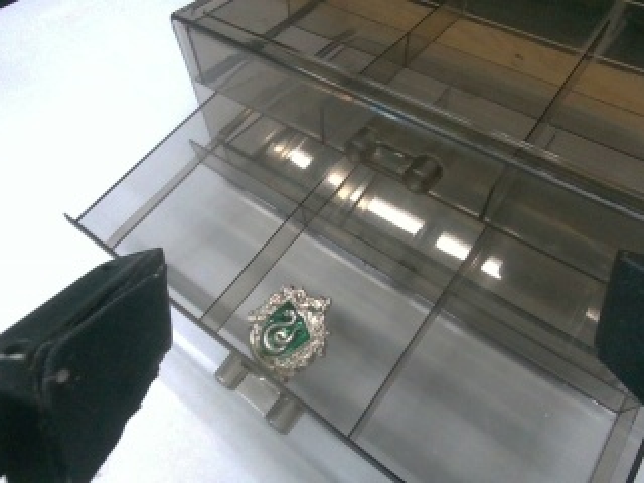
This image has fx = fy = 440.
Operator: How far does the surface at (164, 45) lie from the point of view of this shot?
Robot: 361mm or so.
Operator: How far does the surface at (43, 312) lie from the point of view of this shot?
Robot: 65mm or so.
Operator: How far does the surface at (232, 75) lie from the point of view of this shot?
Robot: 190mm or so.
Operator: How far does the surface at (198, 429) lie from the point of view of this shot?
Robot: 190mm or so.
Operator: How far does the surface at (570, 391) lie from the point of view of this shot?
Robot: 188mm or so.
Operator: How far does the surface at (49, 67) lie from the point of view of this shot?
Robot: 353mm or so.
